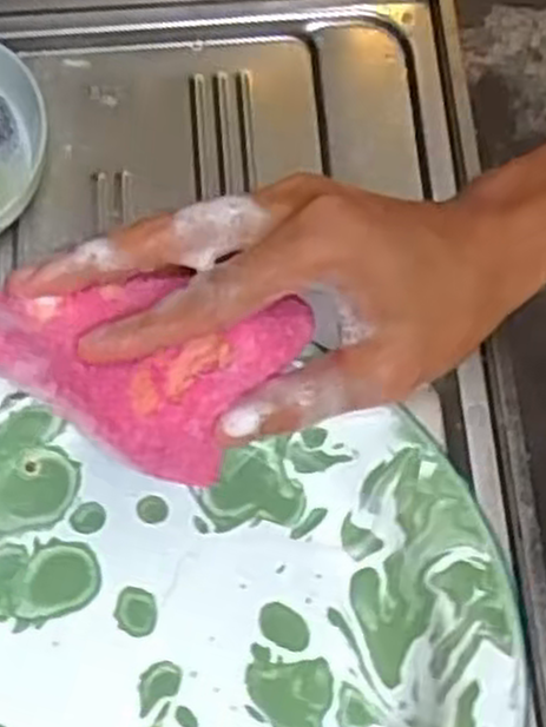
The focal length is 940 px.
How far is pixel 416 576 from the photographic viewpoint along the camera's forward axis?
0.309 meters

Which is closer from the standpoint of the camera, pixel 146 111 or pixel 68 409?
pixel 68 409

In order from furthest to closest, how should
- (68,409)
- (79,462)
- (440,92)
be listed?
(440,92) → (79,462) → (68,409)

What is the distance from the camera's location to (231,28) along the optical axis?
0.653 meters

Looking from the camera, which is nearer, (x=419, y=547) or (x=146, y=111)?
(x=419, y=547)

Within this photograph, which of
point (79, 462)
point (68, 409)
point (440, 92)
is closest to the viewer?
point (68, 409)

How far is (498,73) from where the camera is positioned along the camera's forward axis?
1551mm

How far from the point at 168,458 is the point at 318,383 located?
55mm

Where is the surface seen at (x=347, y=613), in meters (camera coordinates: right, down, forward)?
(0.025, 0.083, 0.310)

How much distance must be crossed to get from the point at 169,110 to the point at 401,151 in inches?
6.32

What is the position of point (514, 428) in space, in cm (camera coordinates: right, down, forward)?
(14.0, 3.8, 55.0)

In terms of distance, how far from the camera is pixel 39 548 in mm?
287

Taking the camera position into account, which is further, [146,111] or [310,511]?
[146,111]

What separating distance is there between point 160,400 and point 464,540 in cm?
11.0

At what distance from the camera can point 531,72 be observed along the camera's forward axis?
1557 mm

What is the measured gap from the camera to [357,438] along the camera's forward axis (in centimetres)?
32.2

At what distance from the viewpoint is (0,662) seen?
26.7 centimetres

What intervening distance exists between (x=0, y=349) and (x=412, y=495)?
143mm

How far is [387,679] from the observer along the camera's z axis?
0.303 meters

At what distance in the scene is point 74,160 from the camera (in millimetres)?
633

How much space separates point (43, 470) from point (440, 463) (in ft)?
0.436

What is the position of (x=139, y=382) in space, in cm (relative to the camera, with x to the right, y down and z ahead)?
(-4.2, 0.6, 29.7)

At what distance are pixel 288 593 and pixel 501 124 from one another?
136.3cm
